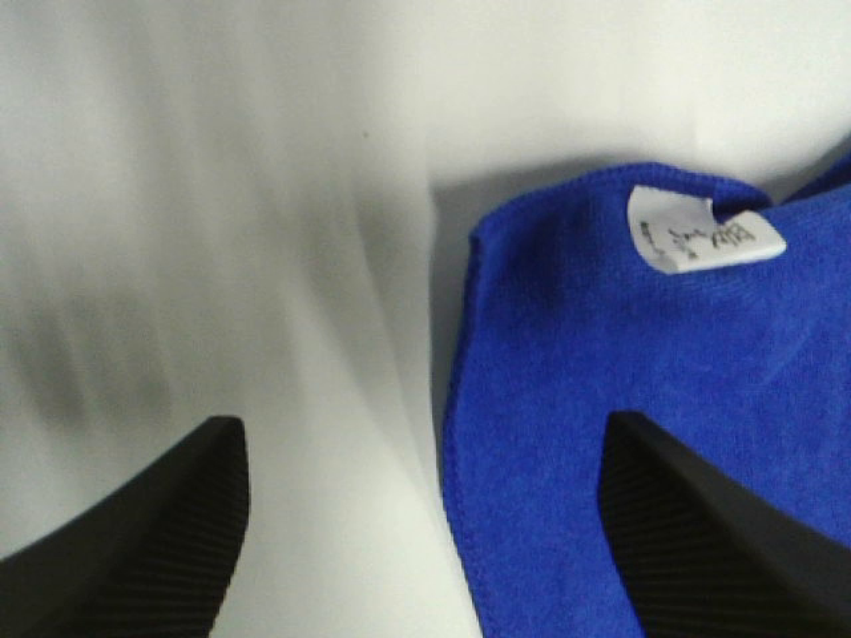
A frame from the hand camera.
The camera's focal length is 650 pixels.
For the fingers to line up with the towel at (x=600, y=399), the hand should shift 4.8 centimetres right.
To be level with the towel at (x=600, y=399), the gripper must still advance 5.0 centimetres.
